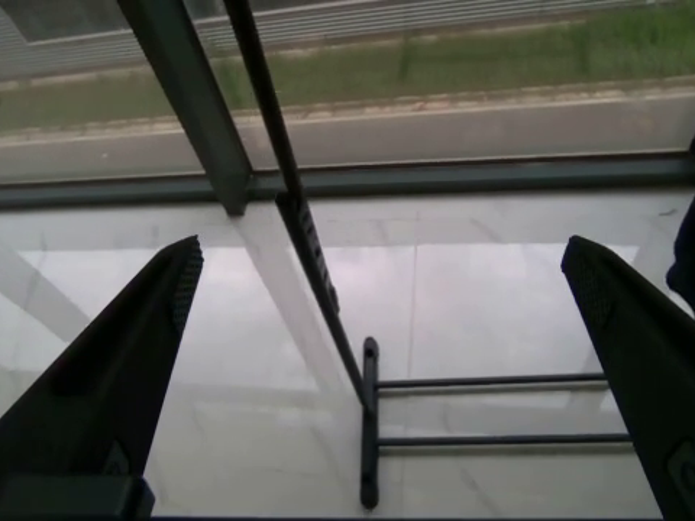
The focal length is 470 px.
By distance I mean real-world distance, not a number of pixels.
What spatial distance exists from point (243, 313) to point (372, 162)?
60.9 cm

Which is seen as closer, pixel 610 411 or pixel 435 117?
pixel 610 411

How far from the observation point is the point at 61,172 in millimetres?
1660

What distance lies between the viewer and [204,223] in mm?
1538

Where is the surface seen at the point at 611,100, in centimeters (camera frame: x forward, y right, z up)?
(124.7, 69.8, 42.4)

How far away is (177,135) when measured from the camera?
1.478 meters

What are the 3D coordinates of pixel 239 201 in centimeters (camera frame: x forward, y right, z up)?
(152.1, -34.8, 19.1)

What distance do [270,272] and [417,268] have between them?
1.407ft

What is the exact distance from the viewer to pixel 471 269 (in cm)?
128.9

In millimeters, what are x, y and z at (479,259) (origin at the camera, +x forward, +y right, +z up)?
(1303, 364, 3)

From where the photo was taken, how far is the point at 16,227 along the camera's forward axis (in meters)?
1.668

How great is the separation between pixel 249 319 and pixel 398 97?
2.424ft

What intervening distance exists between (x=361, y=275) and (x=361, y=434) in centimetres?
44.0

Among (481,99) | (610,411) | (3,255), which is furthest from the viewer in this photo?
(3,255)

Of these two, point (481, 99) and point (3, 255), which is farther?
point (3, 255)

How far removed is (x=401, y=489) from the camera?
997mm

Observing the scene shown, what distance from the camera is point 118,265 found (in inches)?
58.51

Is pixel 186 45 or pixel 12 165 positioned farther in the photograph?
pixel 12 165

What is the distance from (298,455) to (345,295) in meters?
0.427

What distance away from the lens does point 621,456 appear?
0.970 metres

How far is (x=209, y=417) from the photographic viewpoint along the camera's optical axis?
3.790ft

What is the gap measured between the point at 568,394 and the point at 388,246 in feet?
1.967

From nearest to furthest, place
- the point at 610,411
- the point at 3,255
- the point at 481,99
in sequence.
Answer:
the point at 610,411
the point at 481,99
the point at 3,255
